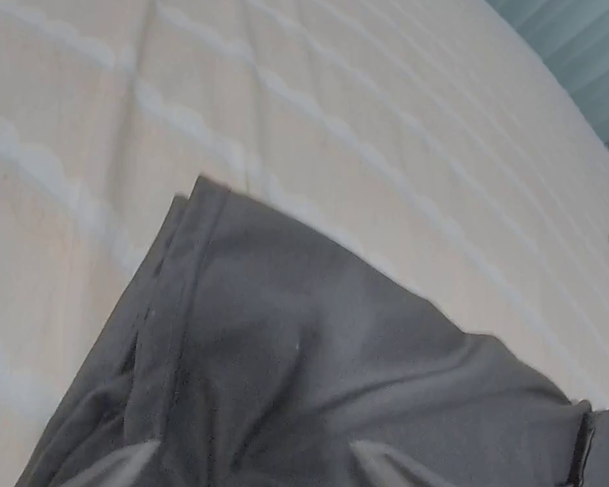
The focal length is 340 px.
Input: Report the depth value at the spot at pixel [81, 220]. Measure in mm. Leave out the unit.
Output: 122
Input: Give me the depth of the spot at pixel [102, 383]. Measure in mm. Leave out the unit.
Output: 99
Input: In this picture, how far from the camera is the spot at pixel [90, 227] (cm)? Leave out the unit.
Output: 12.3
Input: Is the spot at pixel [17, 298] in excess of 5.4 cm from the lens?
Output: yes
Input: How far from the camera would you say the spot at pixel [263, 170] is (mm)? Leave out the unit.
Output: 181
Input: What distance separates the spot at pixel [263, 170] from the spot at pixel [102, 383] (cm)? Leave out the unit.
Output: 13.0
